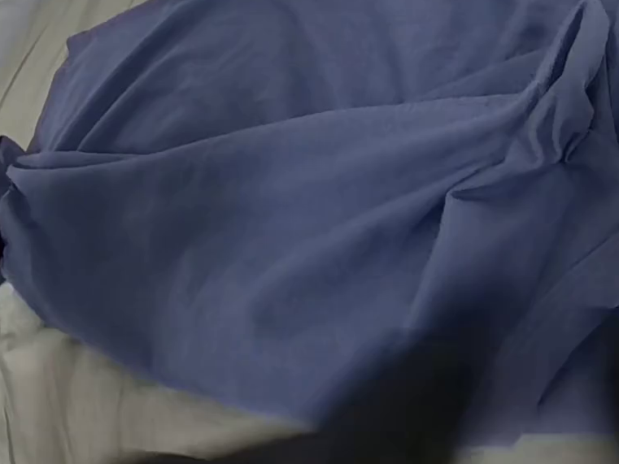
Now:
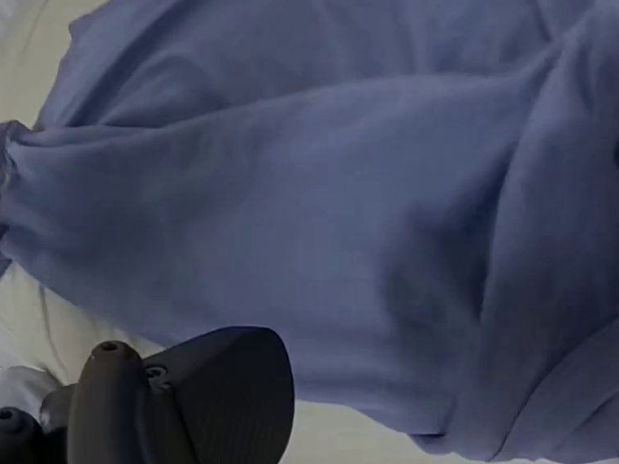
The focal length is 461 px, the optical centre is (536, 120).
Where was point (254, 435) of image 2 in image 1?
on the gripper
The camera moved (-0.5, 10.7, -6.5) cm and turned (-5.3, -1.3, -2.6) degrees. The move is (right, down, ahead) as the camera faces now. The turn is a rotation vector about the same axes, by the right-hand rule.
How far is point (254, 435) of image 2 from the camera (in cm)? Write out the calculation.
Match in image 1: it moves with the camera, so can't triangulate
Depth ≈ 7.2 cm
